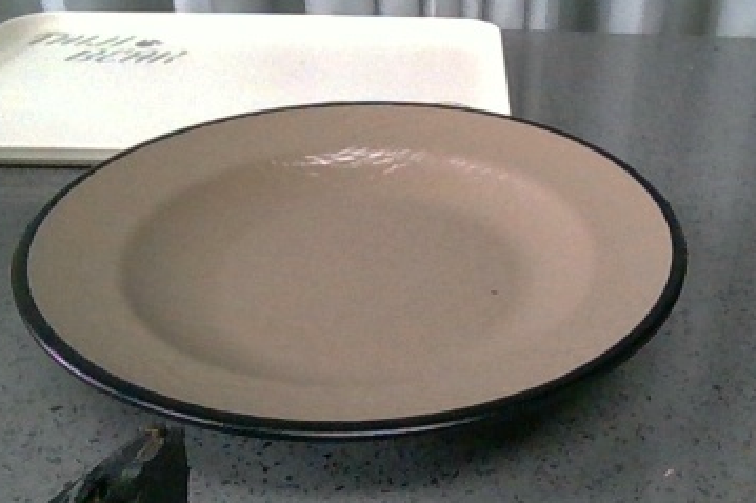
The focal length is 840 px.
Prompt: Estimate the straight-line distance from the gripper tips to the plate at [348, 264]. Give it in millimeters.
Response: 232 mm

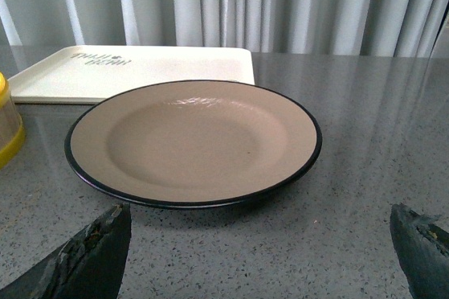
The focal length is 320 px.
Prompt: Estimate the straight-line distance from the gripper tips to the plate at [191, 142]. Give it in millimeters.
Response: 231 mm

